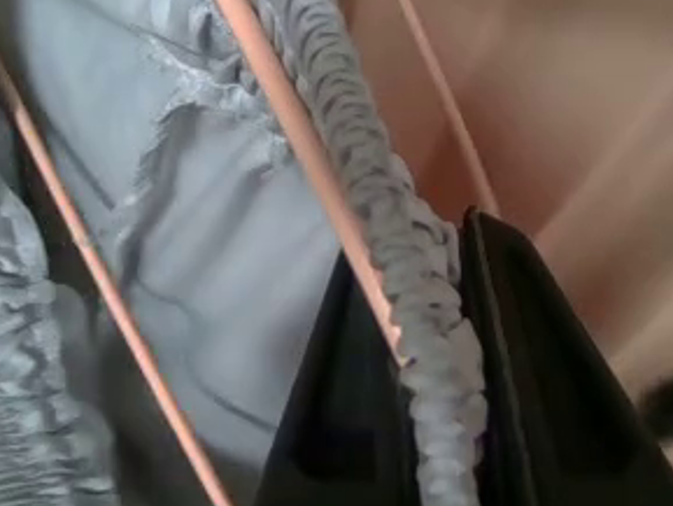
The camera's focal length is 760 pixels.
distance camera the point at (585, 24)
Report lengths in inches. It's about 22.1 inches away.
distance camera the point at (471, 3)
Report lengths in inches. It's about 22.0 inches away.
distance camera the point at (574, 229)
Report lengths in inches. It's about 29.4 inches away.
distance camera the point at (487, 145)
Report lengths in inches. It's about 26.7 inches away.
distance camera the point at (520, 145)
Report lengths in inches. It's about 26.4 inches away.
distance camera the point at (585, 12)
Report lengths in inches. It's about 21.8 inches away.
